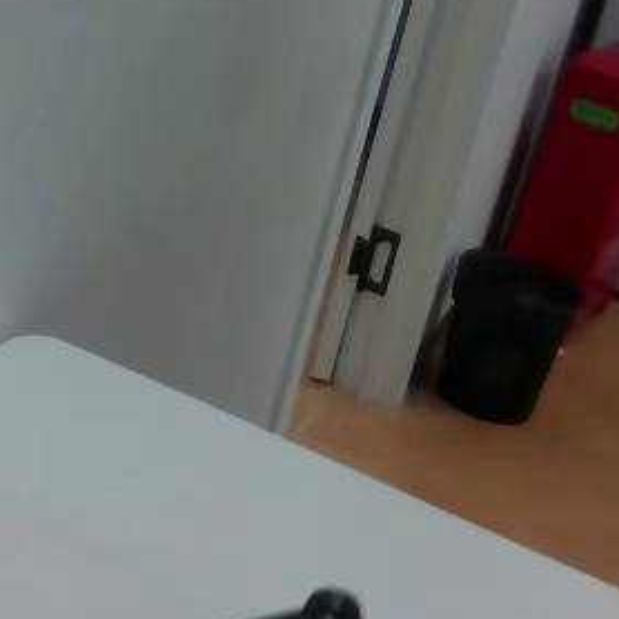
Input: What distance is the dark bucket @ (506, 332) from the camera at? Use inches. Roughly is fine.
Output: About 93 in
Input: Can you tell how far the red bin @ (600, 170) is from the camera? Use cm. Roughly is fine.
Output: About 267 cm
